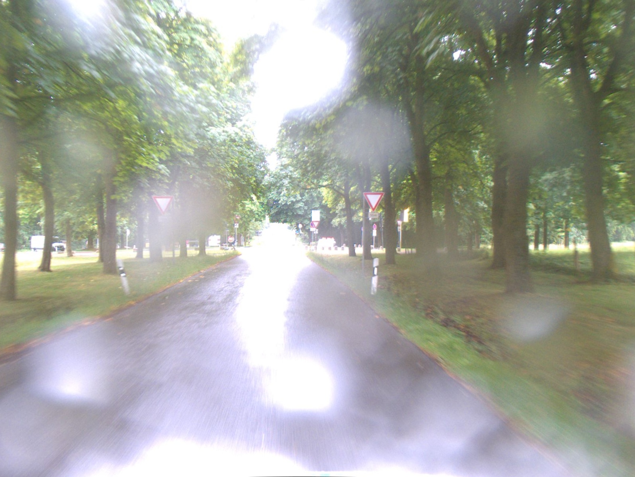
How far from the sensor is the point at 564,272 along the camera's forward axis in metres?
24.9

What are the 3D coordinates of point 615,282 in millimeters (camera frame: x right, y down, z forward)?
(9305, 1311, 20299)

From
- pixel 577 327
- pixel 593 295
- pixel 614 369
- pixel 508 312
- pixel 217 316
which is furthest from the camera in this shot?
pixel 593 295

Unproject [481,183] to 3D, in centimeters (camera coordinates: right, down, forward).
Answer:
(990, -315, 3899)

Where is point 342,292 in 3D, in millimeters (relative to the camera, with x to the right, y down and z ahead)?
(685, 1410, 17552)

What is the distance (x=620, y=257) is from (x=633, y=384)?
20.0m

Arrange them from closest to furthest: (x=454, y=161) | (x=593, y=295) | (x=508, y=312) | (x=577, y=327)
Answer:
1. (x=577, y=327)
2. (x=508, y=312)
3. (x=593, y=295)
4. (x=454, y=161)

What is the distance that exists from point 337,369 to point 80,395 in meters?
2.84

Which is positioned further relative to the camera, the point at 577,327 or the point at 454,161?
the point at 454,161

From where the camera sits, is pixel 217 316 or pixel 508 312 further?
pixel 508 312

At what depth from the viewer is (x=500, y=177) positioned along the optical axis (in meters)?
30.5

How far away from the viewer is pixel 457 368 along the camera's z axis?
7792 millimetres

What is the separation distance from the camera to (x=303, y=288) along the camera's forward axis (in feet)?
60.4

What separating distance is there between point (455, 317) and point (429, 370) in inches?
287

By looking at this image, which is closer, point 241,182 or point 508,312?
point 508,312

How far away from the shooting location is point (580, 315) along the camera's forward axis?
495 inches

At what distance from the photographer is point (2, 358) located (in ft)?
29.2

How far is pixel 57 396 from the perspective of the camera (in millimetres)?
6310

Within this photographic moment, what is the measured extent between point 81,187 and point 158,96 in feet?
62.7

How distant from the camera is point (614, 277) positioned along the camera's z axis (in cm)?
2074

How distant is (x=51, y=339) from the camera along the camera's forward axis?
1045cm

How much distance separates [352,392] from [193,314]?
22.6ft

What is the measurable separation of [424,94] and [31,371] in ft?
67.8
